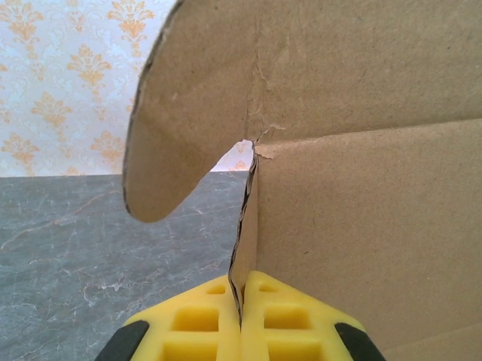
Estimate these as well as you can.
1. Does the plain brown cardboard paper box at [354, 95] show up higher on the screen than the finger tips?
Yes.
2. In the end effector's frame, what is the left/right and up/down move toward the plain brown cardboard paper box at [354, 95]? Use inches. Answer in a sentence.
The sideways and vertical offset from the gripper's axis to the plain brown cardboard paper box at [354, 95] is 1.3 inches right and 2.2 inches up.
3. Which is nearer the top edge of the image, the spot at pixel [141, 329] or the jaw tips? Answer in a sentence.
The jaw tips are closer to the top edge than the spot at pixel [141, 329].
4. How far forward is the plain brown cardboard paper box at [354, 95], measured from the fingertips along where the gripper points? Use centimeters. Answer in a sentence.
Only counting the approach direction, the plain brown cardboard paper box at [354, 95] is forward of the fingertip plane by 2.1 centimeters.
